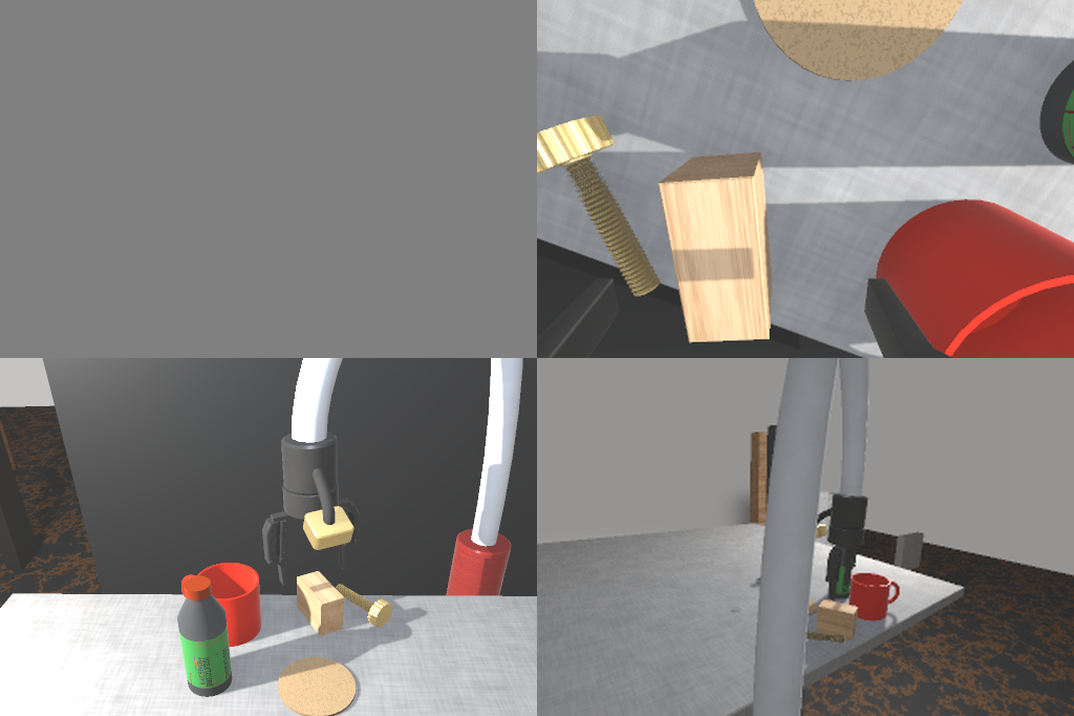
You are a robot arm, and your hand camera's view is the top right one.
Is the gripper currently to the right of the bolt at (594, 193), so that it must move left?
Yes
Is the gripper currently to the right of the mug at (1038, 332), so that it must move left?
No
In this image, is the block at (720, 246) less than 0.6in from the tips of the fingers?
No
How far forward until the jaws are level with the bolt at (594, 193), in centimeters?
6.2cm
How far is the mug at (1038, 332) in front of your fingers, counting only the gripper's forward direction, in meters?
0.053m
